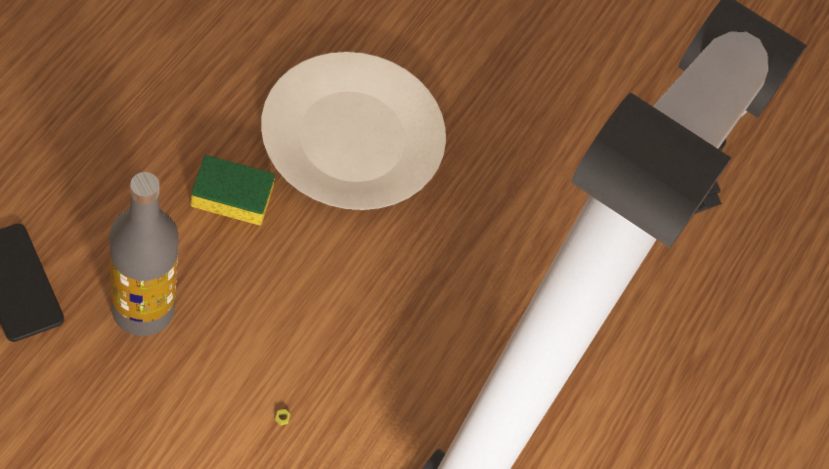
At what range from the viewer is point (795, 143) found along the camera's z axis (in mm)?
2174

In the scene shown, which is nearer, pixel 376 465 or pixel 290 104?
pixel 376 465

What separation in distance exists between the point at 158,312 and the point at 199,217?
178 millimetres

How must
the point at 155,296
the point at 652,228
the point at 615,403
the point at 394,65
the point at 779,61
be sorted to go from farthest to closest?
the point at 394,65 > the point at 615,403 > the point at 155,296 > the point at 779,61 > the point at 652,228

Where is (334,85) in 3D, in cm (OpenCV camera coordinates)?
(-10.7, -20.0, 208.9)

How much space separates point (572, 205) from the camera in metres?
2.066

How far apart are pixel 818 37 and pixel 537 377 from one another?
1052 millimetres

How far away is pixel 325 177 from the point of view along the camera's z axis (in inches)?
79.52

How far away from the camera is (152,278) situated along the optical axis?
1.752 metres

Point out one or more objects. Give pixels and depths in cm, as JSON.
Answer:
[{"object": "plate", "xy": [353, 131], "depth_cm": 206.3}, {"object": "phone", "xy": [24, 287], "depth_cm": 187.8}]

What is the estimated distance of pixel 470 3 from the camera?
2.200m

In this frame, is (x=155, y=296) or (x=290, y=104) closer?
(x=155, y=296)

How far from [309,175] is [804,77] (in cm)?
74.3

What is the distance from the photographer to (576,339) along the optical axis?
4.524 feet

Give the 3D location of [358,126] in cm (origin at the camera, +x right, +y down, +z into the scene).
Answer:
(-7.5, -14.4, 206.7)

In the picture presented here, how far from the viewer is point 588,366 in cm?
195.6

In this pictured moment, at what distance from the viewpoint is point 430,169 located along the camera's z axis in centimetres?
203.4

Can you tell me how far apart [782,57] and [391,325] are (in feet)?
2.124
